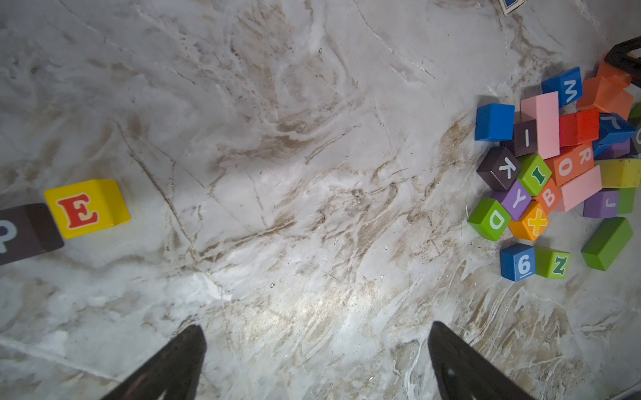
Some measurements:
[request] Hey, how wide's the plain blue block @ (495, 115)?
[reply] Roughly 3.4 centimetres
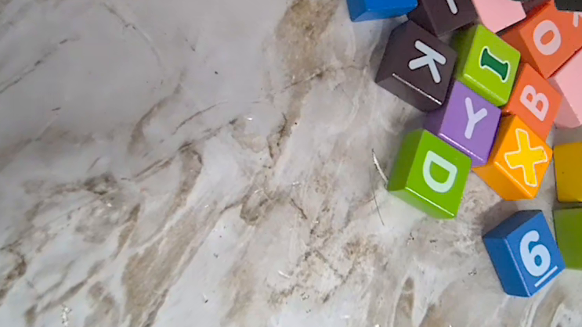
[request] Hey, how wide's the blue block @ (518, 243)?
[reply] Roughly 3.2 centimetres
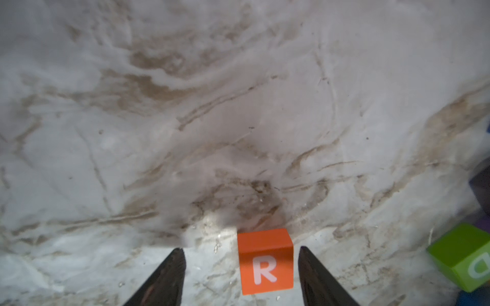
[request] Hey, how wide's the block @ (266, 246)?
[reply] Roughly 2.9 centimetres
